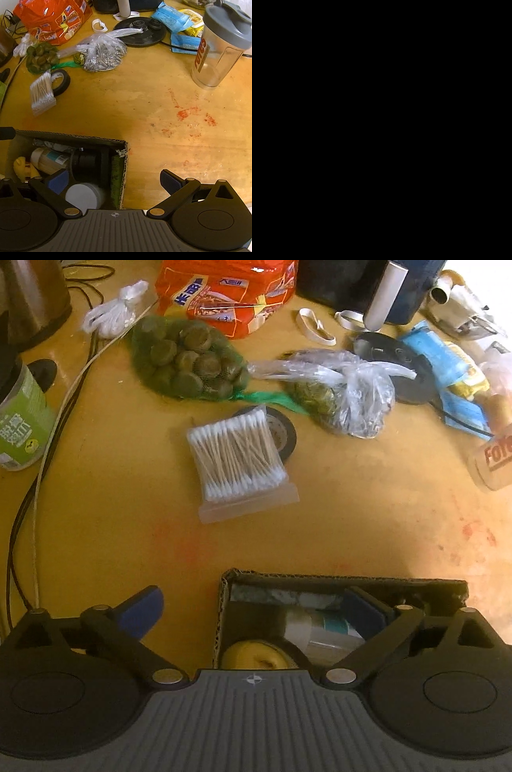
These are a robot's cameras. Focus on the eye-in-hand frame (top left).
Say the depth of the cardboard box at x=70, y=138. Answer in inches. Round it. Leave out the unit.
9
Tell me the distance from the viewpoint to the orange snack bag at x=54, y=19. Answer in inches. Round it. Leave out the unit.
11
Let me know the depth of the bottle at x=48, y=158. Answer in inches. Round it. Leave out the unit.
9
